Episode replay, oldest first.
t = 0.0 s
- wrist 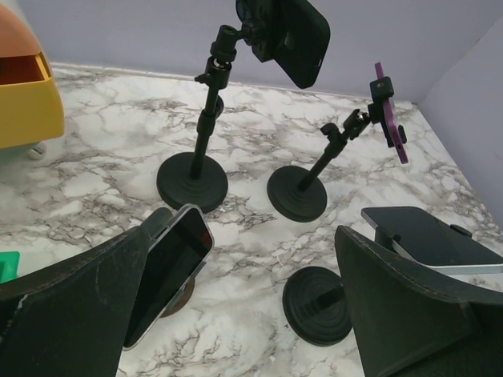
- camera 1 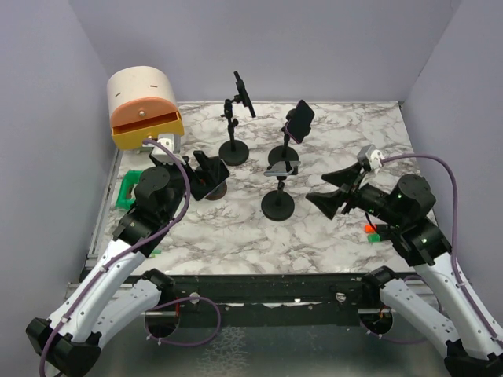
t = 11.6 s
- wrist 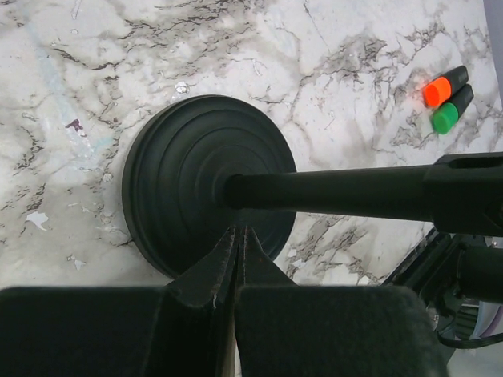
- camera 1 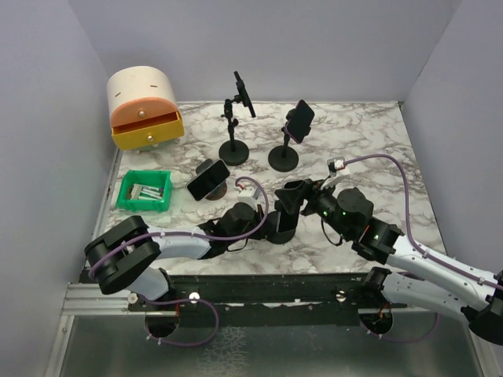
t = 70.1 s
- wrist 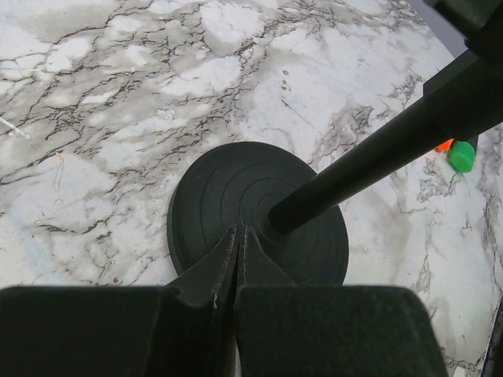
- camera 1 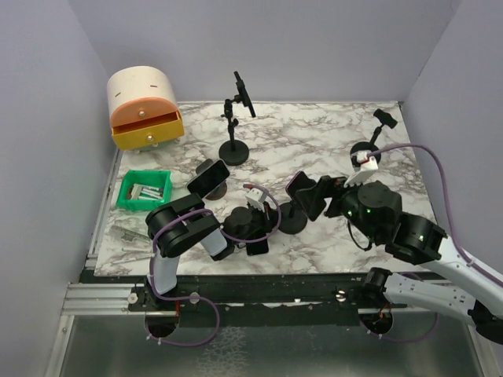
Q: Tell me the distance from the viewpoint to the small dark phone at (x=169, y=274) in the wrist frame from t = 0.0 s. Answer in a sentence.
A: I'd say 332 mm.
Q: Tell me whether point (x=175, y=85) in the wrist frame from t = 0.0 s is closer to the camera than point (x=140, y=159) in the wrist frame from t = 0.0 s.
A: Nope
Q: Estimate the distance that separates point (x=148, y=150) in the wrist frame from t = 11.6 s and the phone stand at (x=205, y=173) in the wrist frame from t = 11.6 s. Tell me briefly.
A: Roughly 31 mm in a straight line.
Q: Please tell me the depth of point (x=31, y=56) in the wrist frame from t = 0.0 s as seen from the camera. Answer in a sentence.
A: I'd say 325 mm.
